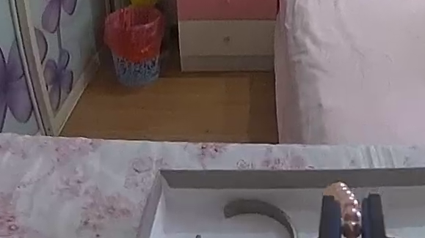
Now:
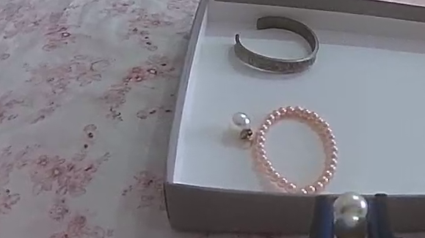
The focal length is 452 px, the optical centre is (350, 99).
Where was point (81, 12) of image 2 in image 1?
[32, 193]
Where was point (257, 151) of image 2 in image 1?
out of view
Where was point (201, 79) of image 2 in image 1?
out of view
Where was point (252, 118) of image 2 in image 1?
out of view
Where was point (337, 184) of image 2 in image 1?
out of view
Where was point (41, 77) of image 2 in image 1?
out of view
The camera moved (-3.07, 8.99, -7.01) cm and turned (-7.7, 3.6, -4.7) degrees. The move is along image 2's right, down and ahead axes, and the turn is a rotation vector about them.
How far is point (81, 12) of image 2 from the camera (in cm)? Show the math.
Match in image 1: (32, 193)
Lens distortion: too large to triangulate
Depth by eye ~ 33.4 cm
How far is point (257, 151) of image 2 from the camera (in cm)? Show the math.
Match in image 1: out of view, so can't triangulate
Depth by eye ~ 25.4 cm
